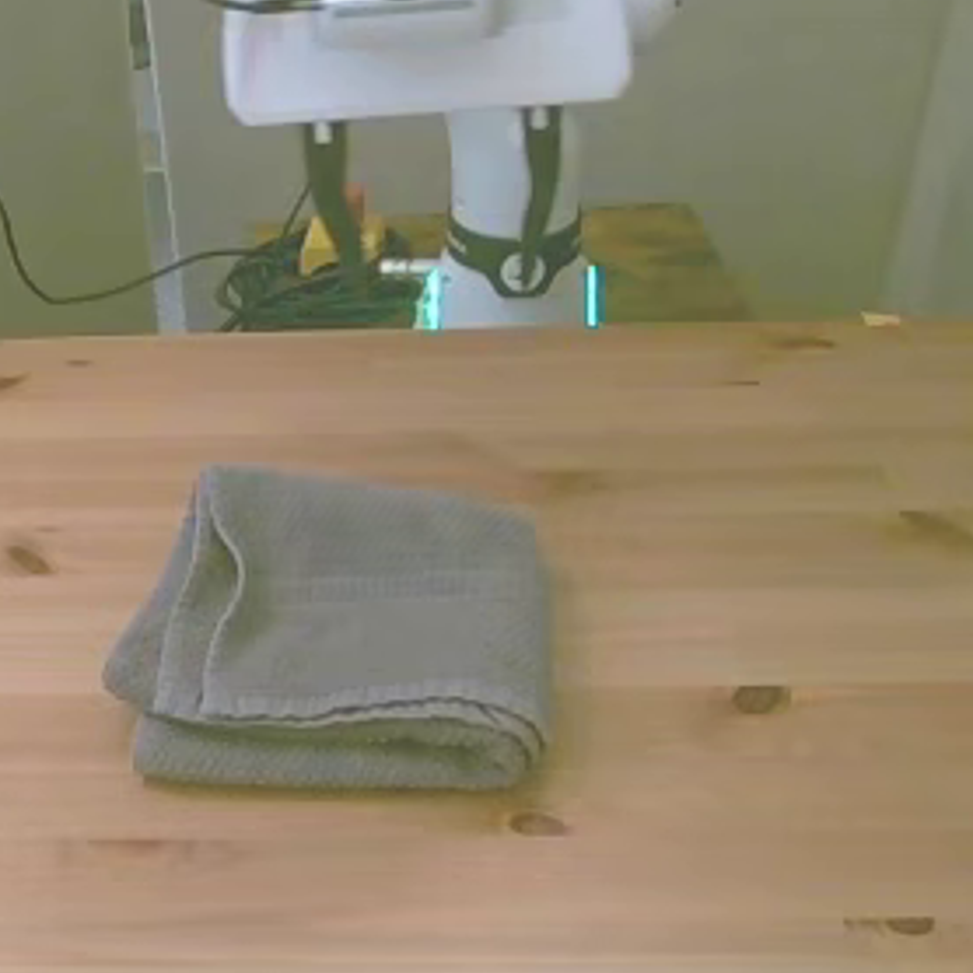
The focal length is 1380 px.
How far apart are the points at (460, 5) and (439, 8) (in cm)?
1.0
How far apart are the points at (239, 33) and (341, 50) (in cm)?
5.1
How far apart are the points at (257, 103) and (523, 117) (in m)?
0.133
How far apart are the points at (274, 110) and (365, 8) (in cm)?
6.7
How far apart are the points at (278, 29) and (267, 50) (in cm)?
1.1
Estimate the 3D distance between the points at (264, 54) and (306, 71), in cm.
2.3
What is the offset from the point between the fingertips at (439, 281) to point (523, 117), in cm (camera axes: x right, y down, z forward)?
3.7, -7.6, -5.3
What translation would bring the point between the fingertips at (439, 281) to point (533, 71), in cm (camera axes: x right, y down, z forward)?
3.9, -9.4, -6.9
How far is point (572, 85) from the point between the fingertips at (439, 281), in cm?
12.6
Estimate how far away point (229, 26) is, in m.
0.680
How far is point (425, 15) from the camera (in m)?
0.670
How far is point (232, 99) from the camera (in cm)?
69.8
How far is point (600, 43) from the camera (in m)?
0.659
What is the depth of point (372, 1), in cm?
67.1
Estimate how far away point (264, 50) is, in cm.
68.7
